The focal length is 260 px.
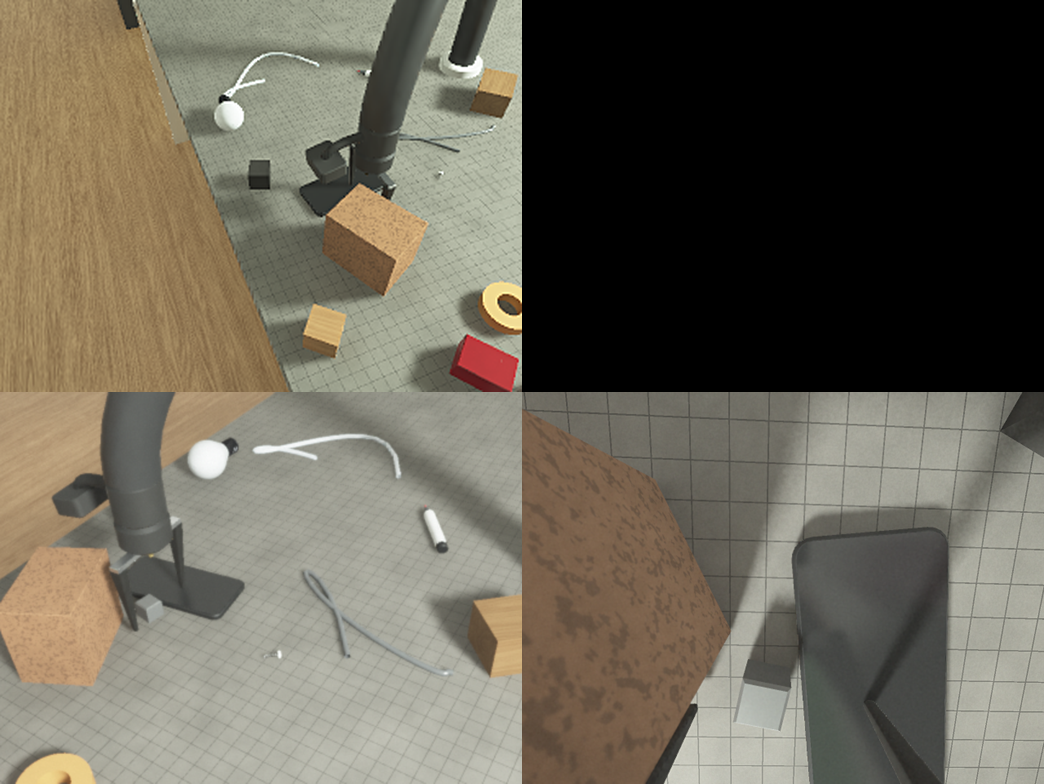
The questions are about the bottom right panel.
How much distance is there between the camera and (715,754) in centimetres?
14.3

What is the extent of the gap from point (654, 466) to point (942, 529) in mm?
139

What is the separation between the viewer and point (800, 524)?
0.404 ft

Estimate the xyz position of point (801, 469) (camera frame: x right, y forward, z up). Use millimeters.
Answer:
(9, 119, 55)

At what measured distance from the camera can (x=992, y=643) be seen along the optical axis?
134 millimetres

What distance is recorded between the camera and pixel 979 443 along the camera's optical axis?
118 millimetres

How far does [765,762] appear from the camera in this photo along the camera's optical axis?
14.4 centimetres

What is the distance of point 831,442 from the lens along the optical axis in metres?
0.117

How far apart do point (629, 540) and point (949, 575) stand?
0.139 metres

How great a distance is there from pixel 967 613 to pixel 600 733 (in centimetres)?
15.4

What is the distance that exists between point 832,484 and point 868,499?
19 mm

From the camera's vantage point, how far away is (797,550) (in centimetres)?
11.7

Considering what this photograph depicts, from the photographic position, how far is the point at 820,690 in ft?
0.421

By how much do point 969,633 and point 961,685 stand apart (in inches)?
1.14

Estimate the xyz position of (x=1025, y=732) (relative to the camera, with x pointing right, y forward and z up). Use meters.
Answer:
(0.136, 0.143, -0.081)

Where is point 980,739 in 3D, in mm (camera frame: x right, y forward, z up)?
(112, 143, -85)

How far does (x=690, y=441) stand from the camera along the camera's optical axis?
0.116 metres
